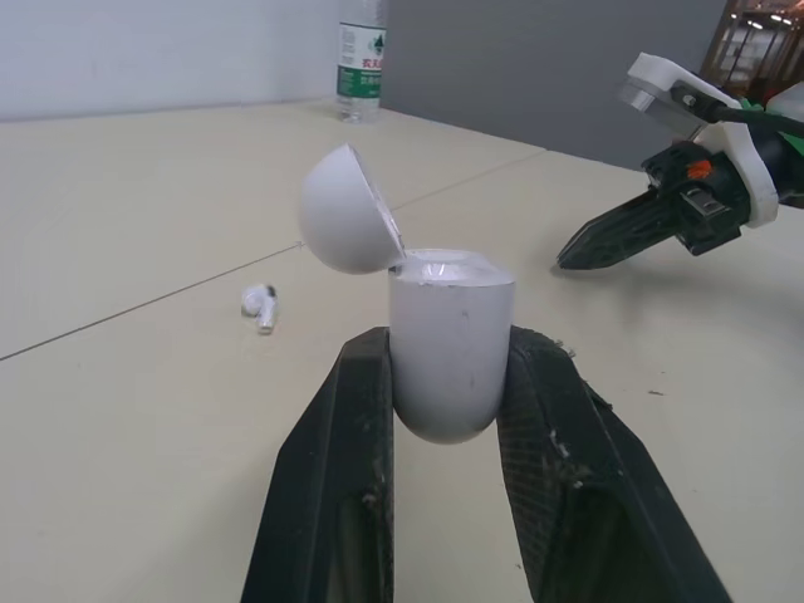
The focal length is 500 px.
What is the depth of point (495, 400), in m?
0.080
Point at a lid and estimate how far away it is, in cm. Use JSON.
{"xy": [347, 225], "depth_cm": 7.9}
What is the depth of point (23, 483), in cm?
15.5
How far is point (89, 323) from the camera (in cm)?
22.9
